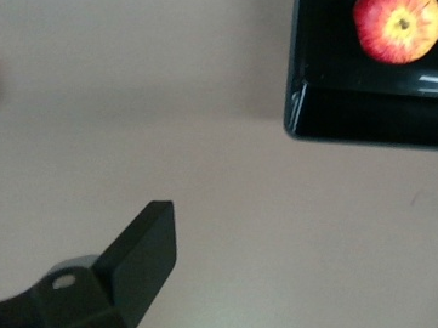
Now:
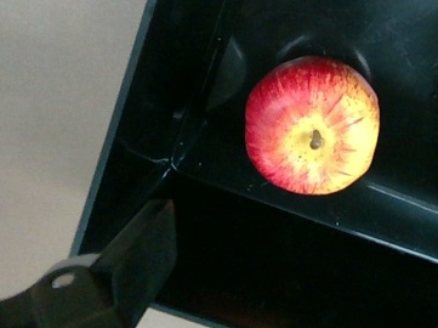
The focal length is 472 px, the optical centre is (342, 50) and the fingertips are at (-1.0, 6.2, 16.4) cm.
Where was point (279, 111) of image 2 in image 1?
[378, 10]
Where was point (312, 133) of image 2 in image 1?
[399, 21]
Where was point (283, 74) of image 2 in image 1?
out of view
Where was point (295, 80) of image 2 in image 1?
out of view
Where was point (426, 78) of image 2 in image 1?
out of view
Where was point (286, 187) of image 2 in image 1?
[392, 60]
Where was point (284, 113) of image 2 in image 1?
[381, 11]
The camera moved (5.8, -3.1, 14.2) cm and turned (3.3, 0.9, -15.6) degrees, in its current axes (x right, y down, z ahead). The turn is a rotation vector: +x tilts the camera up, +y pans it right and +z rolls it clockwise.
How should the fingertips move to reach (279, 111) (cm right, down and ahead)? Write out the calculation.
Match in image 1: (378, 10)
Lens distortion: small
Without the rotation = (378, 10) rotated by (-3.3, -0.9, 15.6) degrees = (376, 47)
Shift in x = 376 − 279 = 97 px
Pixels from centre = 376 − 342 = 34 px
Depth = (focal length × move right − pixels from centre × move ahead) / shift = (472 × 5.8 − 34 × 14.2) / 97 = (2737.6 − 482.8) / 97 = 2254.8 / 97 = 23.2 cm
Right of the camera = (x − centre x) × depth / focal length = (279 − 342) × 23.2 / 472 = -3.1 cm
Down from the camera = (y − centre y) × depth / focal length = (111 − 50) × 23.2 / 472 = 3.0 cm
From the fingertips = (right, down, depth) − fingertips = (-3.1, 3.0, 23.2) − (-1.0, 6.2, 16.4) = (-2.1, -3.2, 6.8) cm
Would closing now pinch that exact spot? no
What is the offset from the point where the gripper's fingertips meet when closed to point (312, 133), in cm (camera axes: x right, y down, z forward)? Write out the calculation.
Match in image 1: (399, 21)
Lens distortion: small
Without the rotation = (399, 21) rotated by (-3.3, -0.9, 15.6) degrees = (394, 63)
Shift in x = 394 − 312 = 82 px
Pixels from centre = 394 − 342 = 52 px
Depth = (focal length × move right − pixels from centre × move ahead) / shift = (472 × 5.8 − 52 × 14.2) / 82 = (2737.6 − 738.4) / 82 = 1999.2 / 82 = 24.4 cm
Right of the camera = (x − centre x) × depth / focal length = (312 − 342) × 24.4 / 472 = -1.6 cm
Down from the camera = (y − centre y) × depth / focal length = (133 − 50) × 24.4 / 472 = 4.3 cm
From the fingertips = (right, down, depth) − fingertips = (-1.6, 4.3, 24.4) − (-1.0, 6.2, 16.4) = (-0.6, -1.9, 8.0) cm
Would closing now pinch that exact spot? no
